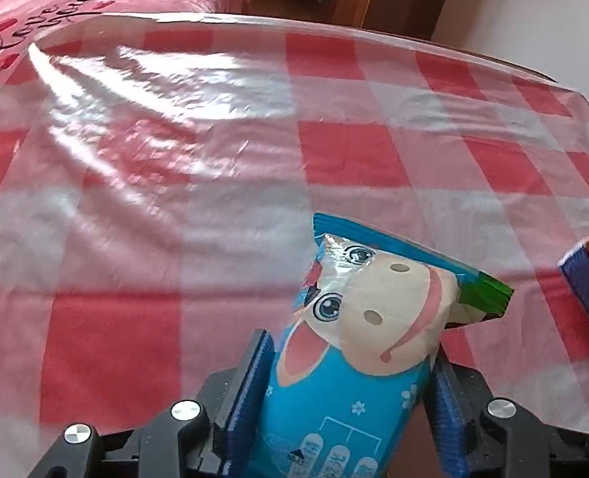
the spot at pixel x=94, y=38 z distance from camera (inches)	9.8
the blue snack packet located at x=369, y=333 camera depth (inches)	3.8
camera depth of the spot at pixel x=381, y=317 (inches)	3.8
